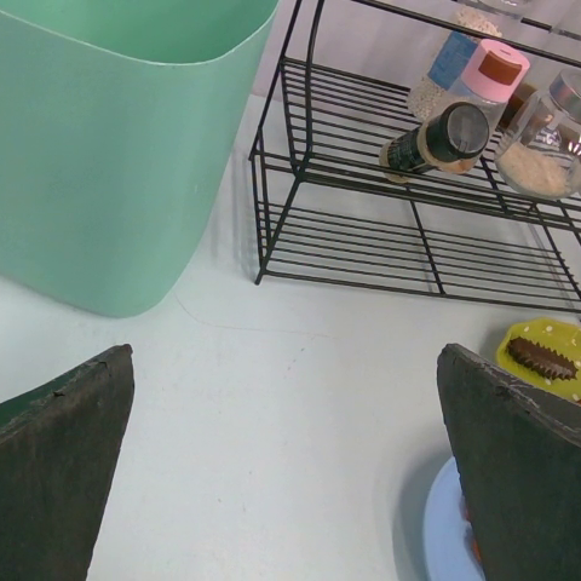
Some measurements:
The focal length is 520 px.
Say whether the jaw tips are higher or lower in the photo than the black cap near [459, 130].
The jaw tips are lower in the photo.

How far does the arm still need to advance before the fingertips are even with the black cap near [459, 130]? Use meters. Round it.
0.25 m or so.

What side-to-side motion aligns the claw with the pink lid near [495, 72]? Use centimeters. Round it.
For the pink lid near [495, 72]: 17 cm to the right.

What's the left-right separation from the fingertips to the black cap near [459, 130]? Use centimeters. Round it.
Approximately 12 cm to the right.

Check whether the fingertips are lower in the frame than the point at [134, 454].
No.

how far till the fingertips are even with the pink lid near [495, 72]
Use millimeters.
Something like 332 mm.

